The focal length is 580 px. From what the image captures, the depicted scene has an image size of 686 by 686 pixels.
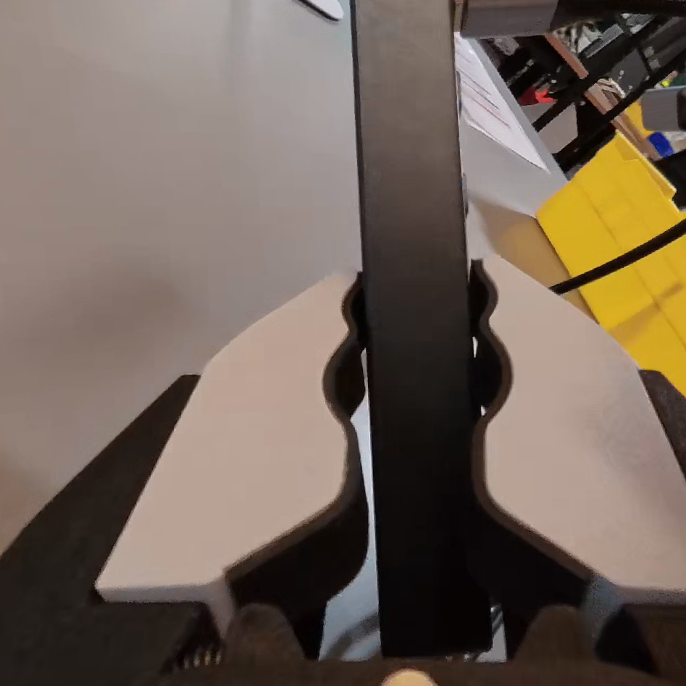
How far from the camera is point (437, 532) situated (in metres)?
0.11

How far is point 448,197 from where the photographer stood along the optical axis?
4.38 inches

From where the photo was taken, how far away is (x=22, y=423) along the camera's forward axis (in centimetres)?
13.9

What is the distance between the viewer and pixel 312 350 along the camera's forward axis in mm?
101

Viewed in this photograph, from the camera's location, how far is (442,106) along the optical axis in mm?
111

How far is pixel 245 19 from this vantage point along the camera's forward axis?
326mm

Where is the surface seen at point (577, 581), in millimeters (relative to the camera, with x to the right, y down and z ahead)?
(27, 26, 63)

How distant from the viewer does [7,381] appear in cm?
14.2

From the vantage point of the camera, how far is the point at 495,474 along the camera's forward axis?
0.08 m

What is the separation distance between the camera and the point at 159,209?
0.660ft
